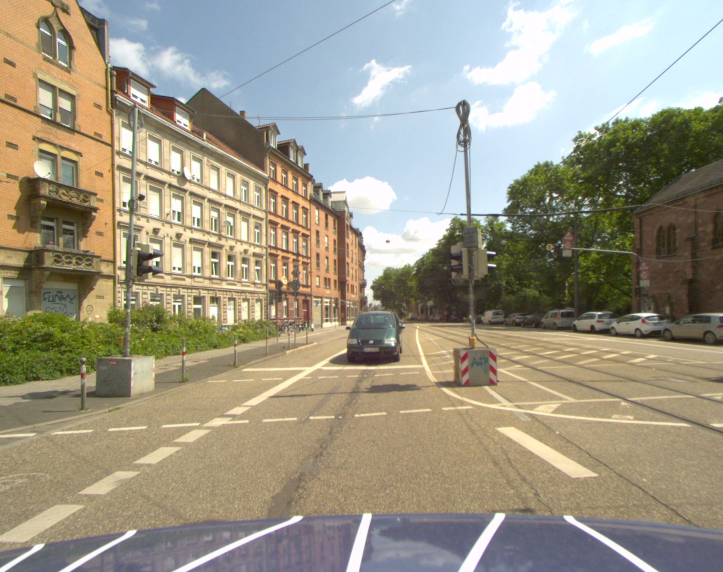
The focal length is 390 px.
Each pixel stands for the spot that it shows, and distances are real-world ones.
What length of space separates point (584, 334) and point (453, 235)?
5030 cm

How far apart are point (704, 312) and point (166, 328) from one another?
33.9 metres

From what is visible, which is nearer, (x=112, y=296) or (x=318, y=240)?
(x=112, y=296)

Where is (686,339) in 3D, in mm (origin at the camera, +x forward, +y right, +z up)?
(20576, 17420, -2857)

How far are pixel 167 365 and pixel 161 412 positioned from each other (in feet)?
22.3

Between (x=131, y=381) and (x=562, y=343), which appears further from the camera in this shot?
(x=562, y=343)

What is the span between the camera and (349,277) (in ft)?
186

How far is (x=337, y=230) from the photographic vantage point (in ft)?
182

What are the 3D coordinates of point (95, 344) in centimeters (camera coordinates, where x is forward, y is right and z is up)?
(1214, -819, -183)

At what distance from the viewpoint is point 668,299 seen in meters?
29.3

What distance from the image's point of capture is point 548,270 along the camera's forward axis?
4811 centimetres

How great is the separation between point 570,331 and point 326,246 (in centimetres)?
3112

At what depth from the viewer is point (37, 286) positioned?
19.4 metres

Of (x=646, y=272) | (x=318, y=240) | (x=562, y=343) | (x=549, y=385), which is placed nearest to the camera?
(x=549, y=385)

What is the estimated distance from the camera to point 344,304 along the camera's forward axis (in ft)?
191

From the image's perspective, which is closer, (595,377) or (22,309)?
(595,377)

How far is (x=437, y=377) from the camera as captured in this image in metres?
9.71

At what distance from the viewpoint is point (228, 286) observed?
32.7 metres

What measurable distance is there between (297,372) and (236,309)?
23639 mm

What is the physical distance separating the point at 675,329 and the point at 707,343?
2.22 m

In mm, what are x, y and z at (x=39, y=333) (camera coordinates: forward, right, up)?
(11061, -8999, -1338)

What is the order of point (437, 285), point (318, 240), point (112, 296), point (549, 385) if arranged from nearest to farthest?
point (549, 385) → point (112, 296) → point (318, 240) → point (437, 285)

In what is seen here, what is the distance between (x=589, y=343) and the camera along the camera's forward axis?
59.6ft
